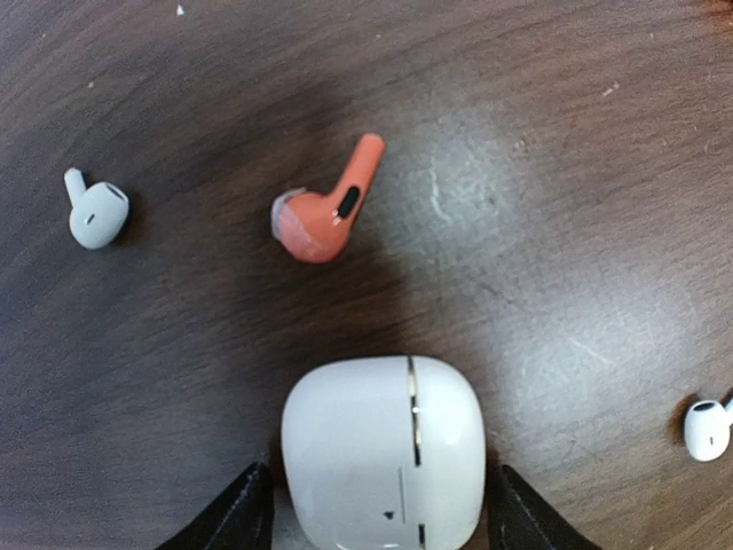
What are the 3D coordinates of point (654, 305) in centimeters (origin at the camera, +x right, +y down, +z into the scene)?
(7.7, 0.5, 8.8)

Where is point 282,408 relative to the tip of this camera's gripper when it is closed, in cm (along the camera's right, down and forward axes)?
(-2.5, -2.1, 0.2)

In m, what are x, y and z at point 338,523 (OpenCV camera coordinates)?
(-0.008, 0.051, 0.073)

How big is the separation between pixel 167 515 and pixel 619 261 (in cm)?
15.7

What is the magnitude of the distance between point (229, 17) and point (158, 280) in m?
0.078

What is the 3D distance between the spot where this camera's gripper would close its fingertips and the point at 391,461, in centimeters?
2.9

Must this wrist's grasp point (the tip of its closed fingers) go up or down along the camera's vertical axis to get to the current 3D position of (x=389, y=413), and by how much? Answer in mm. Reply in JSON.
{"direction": "up", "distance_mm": 29}

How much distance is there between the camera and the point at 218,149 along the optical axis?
0.298 feet

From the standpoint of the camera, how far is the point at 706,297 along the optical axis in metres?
0.086

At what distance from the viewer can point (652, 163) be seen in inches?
3.34

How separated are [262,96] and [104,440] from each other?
0.386ft

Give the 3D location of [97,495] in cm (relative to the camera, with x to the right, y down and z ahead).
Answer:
(-10.2, 7.6, 10.1)

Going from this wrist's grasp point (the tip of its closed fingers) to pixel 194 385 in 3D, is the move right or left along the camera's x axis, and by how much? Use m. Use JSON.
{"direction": "left", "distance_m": 0.051}

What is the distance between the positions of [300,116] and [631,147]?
0.292ft

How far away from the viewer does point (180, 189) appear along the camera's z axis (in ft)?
0.302

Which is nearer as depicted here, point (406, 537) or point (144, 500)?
point (406, 537)

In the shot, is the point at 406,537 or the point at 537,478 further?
the point at 537,478

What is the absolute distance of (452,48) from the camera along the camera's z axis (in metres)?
0.086

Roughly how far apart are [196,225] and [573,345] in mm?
102

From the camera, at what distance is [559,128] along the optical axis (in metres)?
0.086

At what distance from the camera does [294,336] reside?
0.093 m

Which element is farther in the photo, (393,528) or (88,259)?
(88,259)

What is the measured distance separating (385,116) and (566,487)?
0.113 m

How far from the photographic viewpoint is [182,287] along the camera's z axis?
0.308 ft

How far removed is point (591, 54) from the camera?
8.4 centimetres
